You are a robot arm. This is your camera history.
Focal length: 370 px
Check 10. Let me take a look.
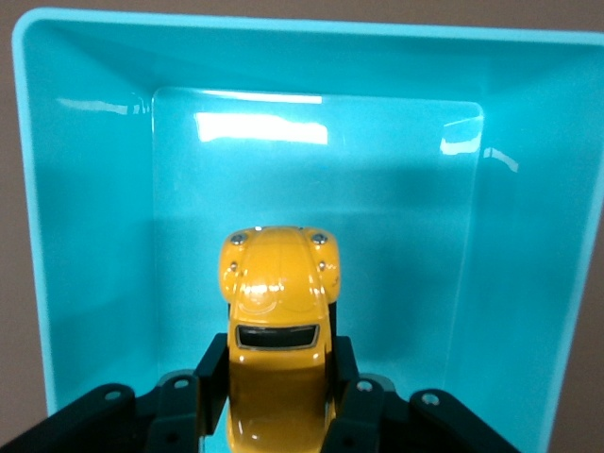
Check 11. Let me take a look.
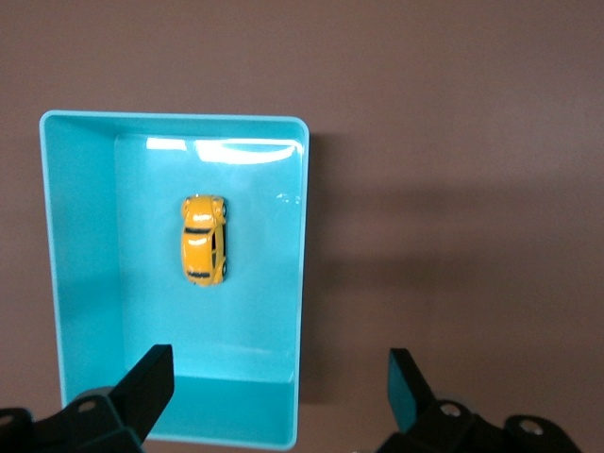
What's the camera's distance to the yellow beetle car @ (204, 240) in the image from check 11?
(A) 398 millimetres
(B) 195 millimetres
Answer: (A)
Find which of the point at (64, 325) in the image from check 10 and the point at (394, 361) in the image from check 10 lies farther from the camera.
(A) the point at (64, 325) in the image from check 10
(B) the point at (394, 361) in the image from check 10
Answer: (B)
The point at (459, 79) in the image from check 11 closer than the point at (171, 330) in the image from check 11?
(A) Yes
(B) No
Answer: (A)
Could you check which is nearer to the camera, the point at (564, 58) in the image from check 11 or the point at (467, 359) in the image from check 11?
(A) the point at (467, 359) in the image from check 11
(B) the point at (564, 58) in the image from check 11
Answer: (B)
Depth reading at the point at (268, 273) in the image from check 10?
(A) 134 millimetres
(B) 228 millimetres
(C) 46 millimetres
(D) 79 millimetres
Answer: (A)
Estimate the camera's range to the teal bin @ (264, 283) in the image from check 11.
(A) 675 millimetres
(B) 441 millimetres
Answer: (B)
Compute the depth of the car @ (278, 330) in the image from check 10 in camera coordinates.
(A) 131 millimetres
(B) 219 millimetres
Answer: (A)
